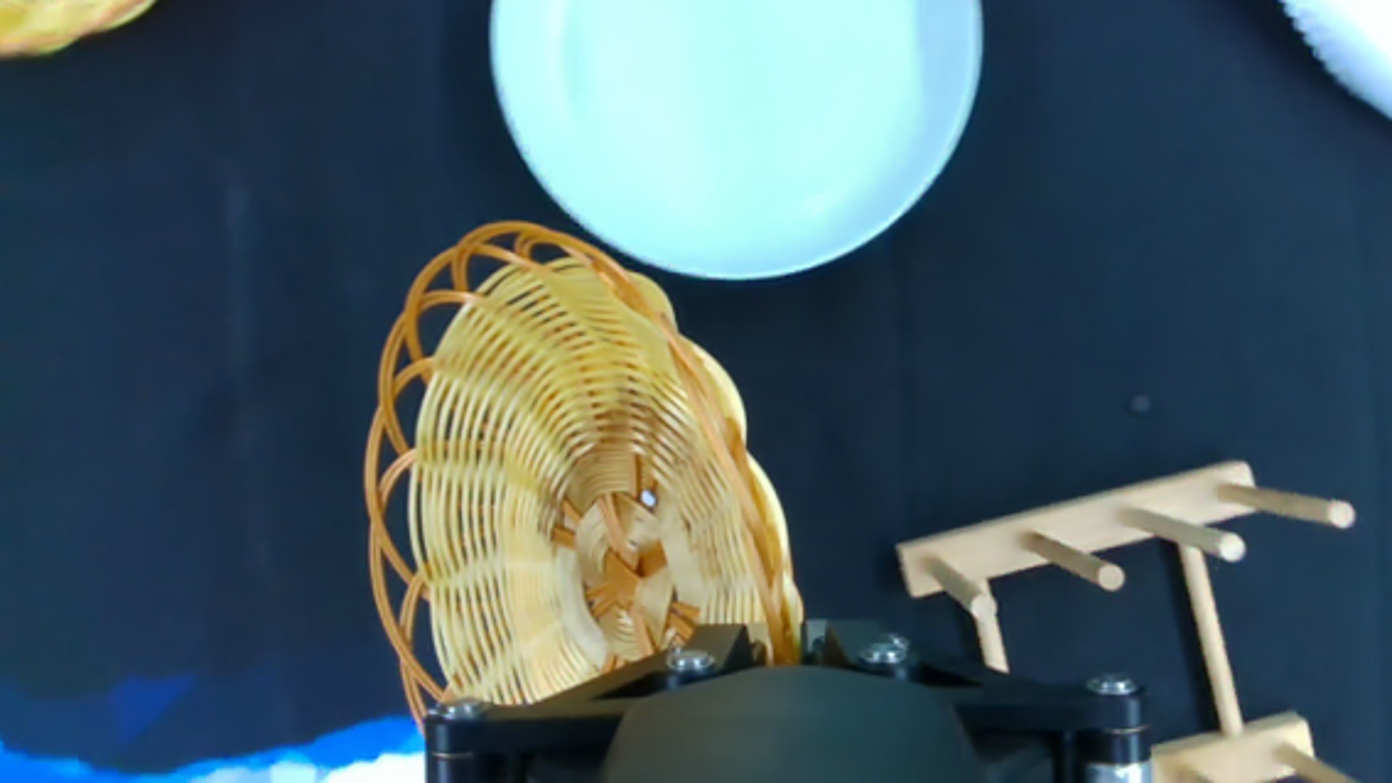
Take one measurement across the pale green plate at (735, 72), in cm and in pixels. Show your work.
Physical size ~ 19.7 cm
Edges: (497, 89), (975, 89)
Size in pixels = 975 - 497 = 478 px
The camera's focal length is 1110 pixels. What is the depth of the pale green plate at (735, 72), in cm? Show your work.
Distance = focal length * physical size / size in pixels = 1110 * 19.7 / 478 = 45.7 cm
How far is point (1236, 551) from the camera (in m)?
0.394
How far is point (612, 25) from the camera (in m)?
0.472
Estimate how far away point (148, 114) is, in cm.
46.8
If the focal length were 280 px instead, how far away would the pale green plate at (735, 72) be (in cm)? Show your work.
Distance = focal length * physical size / size in pixels = 280 * 19.7 / 478 = 11.5 cm
